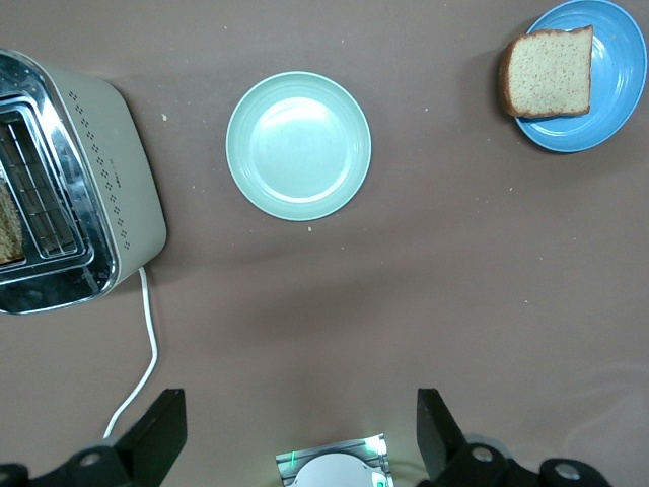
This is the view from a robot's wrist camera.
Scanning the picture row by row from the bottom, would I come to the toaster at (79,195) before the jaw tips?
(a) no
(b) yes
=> a
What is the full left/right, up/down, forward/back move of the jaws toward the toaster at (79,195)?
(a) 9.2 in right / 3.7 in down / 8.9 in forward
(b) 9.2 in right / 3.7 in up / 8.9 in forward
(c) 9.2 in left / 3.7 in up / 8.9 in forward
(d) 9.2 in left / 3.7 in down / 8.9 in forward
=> c
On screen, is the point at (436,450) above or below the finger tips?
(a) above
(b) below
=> b
